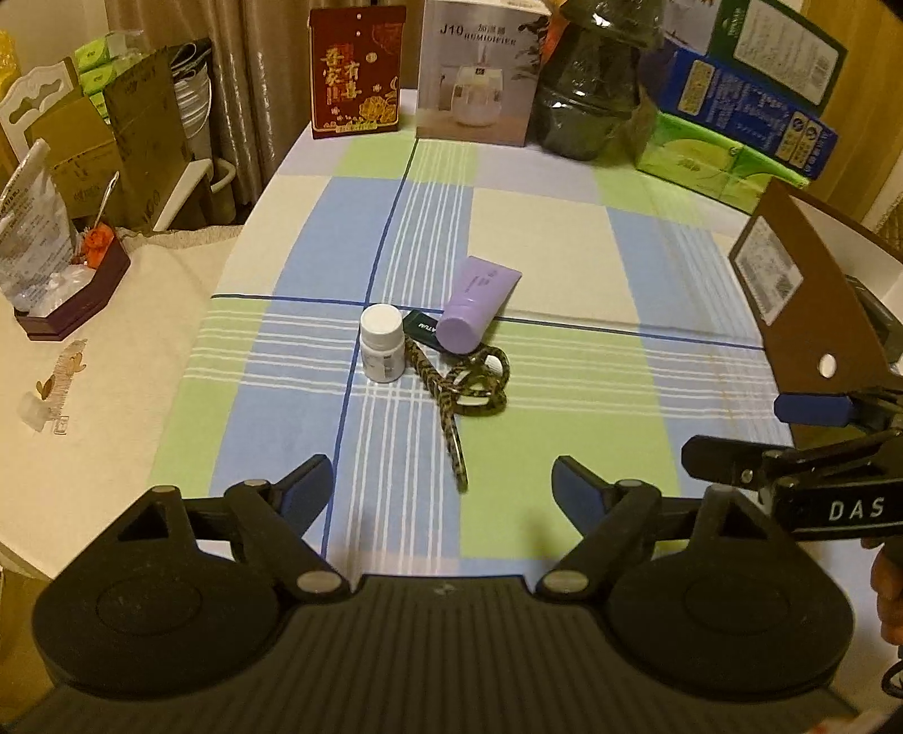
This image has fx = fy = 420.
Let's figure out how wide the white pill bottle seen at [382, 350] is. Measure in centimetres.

2.7 centimetres

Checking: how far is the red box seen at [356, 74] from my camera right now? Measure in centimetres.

37.4 centimetres

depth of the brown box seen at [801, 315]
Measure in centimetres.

26.3 centimetres

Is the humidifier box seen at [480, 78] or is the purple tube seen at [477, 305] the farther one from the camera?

the humidifier box

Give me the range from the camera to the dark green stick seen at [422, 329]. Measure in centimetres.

29.0 centimetres

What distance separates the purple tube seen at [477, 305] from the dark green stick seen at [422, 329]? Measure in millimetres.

48 millimetres

